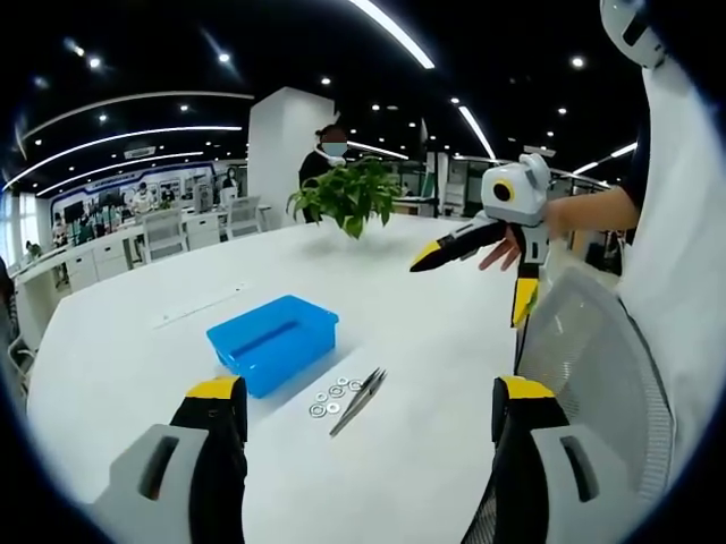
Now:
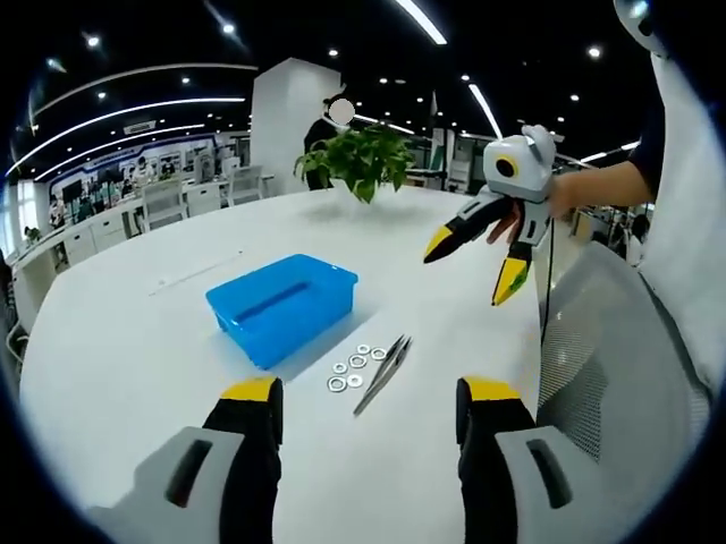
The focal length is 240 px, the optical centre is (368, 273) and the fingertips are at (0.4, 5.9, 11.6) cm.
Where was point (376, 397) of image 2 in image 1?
[351, 422]
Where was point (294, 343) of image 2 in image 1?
[283, 376]
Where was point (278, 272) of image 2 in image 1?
[270, 312]
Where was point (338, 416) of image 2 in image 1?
[317, 438]
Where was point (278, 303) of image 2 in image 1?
[270, 340]
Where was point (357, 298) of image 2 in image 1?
[340, 336]
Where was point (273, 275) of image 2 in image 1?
[266, 315]
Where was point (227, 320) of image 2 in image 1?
[225, 355]
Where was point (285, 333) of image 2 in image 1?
[274, 368]
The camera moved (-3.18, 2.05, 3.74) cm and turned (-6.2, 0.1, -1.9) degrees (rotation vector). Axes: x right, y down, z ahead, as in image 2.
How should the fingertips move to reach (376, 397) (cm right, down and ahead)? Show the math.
Match in image 1: (351, 422)
Lens distortion: too large to triangulate
Depth ≈ 20.2 cm
Right of the camera ≈ 0.8 cm
Down from the camera ≈ 11.7 cm
From the fingertips = (right, down, depth) − fingertips = (0.8, 11.7, 20.2) − (0.4, 5.9, 11.6) = (0.4, 5.8, 8.6) cm
Between the fingers? no
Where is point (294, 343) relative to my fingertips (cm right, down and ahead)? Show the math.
Match in image 1: (283, 376)
Lens distortion: too large to triangulate
Depth ≈ 24.4 cm
Right of the camera ≈ -8.0 cm
Down from the camera ≈ 7.7 cm
From the fingertips = (right, down, depth) − fingertips = (-8.0, 7.7, 24.4) − (0.4, 5.9, 11.6) = (-8.4, 1.8, 12.8) cm
Between the fingers? no
